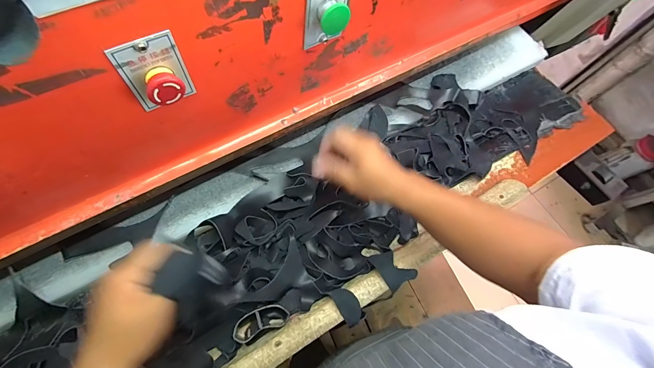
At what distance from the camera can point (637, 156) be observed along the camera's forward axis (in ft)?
5.698

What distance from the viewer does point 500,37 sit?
728 mm

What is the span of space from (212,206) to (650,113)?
2.262m

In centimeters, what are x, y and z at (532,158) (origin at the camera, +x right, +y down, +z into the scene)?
(40.8, -5.1, 63.1)

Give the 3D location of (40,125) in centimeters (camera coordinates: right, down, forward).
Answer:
(-29.4, -6.0, 30.8)

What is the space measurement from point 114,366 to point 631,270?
0.467m

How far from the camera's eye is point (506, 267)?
383 mm

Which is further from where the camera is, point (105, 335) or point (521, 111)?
point (521, 111)

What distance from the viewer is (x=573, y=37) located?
33.53 inches

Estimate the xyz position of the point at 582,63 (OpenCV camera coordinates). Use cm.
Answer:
(133.3, -63.2, 166.2)

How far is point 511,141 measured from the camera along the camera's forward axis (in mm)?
636

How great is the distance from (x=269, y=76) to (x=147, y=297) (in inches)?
11.89

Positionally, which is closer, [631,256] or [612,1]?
[631,256]

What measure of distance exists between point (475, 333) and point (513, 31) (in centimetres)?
74.4

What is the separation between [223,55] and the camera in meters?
0.350

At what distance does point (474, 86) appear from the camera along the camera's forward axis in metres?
0.666

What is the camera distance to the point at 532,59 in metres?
0.730

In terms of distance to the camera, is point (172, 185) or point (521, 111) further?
point (521, 111)

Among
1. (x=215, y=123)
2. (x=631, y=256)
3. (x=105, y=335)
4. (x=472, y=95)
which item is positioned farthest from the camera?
(x=472, y=95)

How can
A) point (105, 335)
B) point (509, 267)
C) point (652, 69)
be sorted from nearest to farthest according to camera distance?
point (105, 335) → point (509, 267) → point (652, 69)

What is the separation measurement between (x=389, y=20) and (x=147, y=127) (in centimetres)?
37.4

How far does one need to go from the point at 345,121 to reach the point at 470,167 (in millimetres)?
248

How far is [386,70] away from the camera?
0.584m
